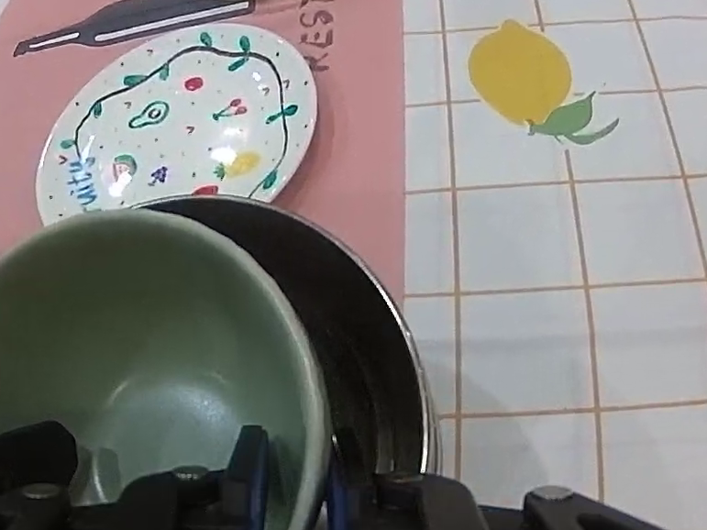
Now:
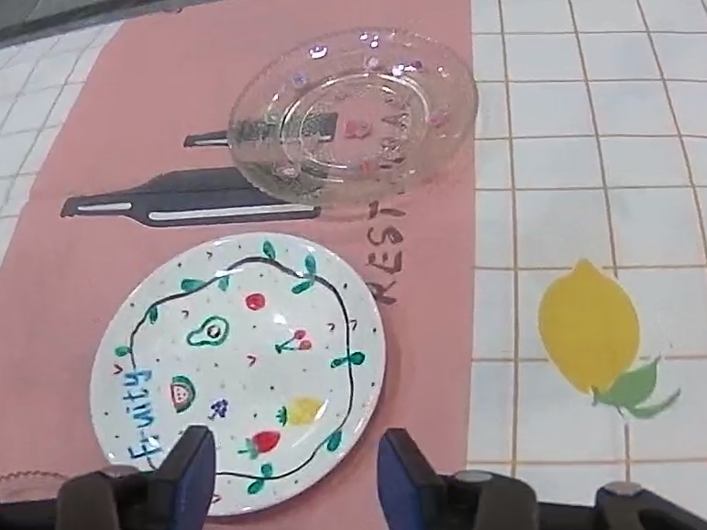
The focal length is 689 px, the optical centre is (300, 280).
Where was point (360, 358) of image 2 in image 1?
[294, 109]
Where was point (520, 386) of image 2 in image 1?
[454, 125]
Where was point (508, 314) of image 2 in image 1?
[438, 67]
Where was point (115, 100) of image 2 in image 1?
out of view
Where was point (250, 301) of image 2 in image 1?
[189, 84]
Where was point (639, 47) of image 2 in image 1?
out of view
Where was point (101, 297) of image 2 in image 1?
[49, 111]
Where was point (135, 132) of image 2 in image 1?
out of view
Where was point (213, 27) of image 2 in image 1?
out of view
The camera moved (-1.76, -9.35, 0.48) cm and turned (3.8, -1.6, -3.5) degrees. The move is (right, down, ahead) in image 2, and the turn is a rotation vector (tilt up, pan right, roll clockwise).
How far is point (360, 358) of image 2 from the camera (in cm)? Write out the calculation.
In image 1: (294, 109)
Lens distortion: small
Corrected for the turn = (294, 109) rotated by (-3.8, 1.6, 3.5) degrees = (322, 157)
Parallax in y = 157 - 358 = -201 px
Pixels from centre = 157 - 280 = -123 px
Depth = (focal length · move down - pixels from centre · move ahead) / parallax = (689 · (-9.35) - (-123) · 0.48) / (-201) = (-6442.15 - (-59.04)) / (-201) = -6383.11 / (-201) = 31.8 cm
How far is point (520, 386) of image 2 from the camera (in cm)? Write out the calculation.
In image 1: (454, 125)
Lens distortion: too large to triangulate
Estimated depth ≈ 29.6 cm
